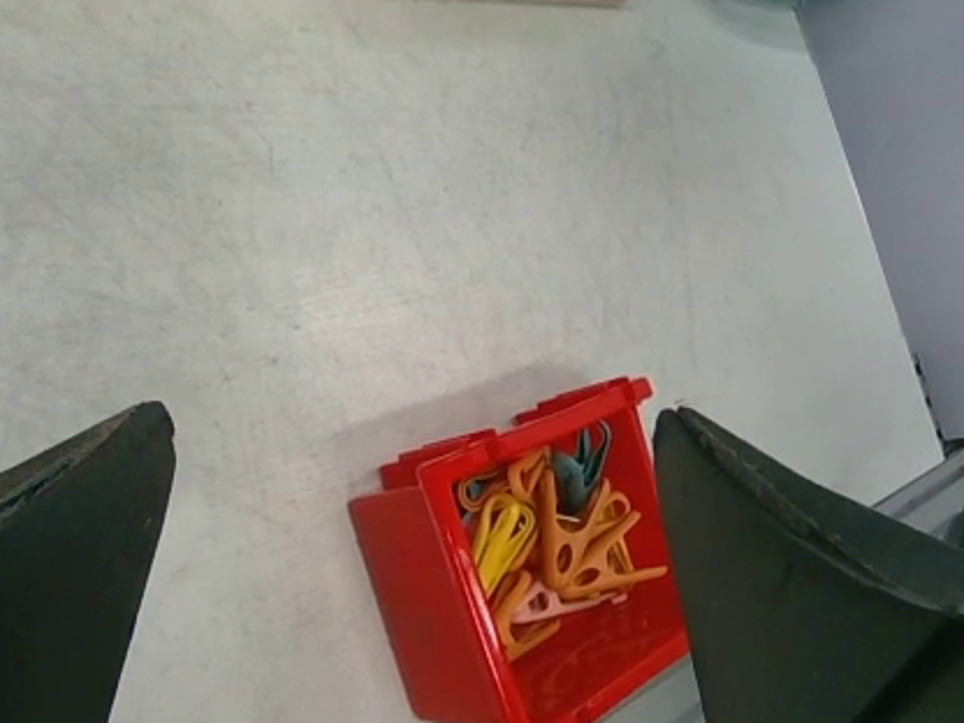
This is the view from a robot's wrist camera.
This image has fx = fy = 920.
- Forward distance along the approach axis, fingertips to the red bin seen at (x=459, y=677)?
- Something like 3.7 cm.
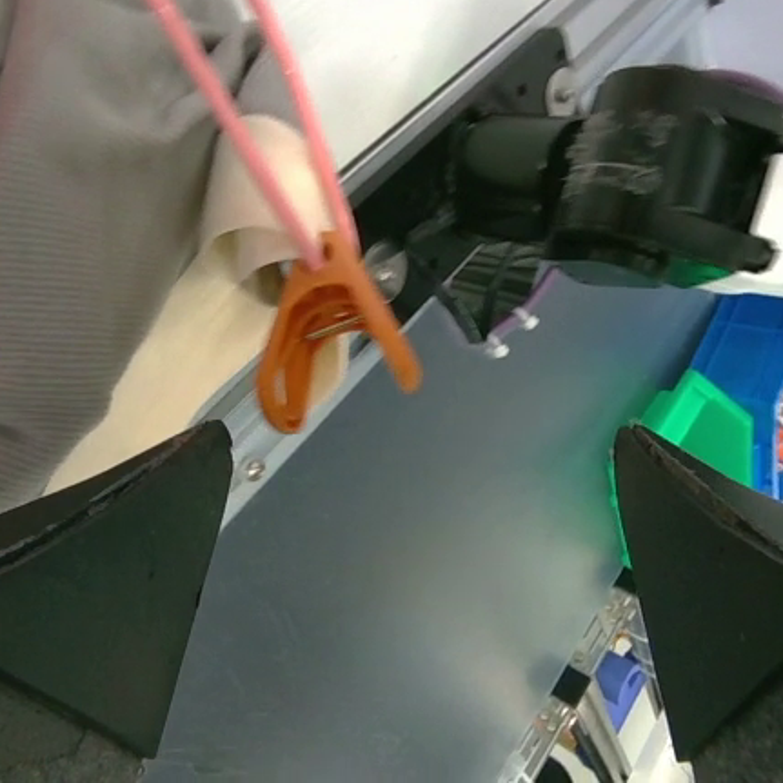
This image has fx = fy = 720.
- Forward distance along the approach axis, fingertips to the cloth seen at (x=42, y=128)?
- Something like 5.3 cm.
